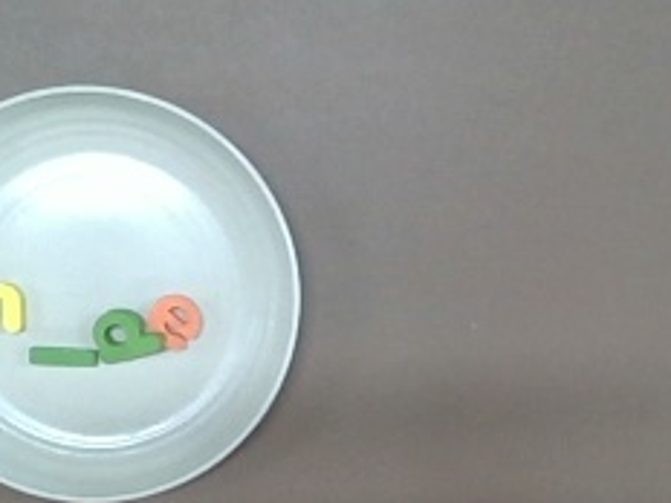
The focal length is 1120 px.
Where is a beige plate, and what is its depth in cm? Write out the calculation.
Location: (82, 203)
Opposite edges: (86, 88), (86, 501)
Size in the image = 501 − 88 = 413 px
True size ≈ 19.8 cm
Depth = focal length × true size ÷ size in the image = 1120 × 19.8 ÷ 413 = 53.7 cm
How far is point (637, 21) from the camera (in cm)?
55.0
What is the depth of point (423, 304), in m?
0.561
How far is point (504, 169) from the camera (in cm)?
55.5
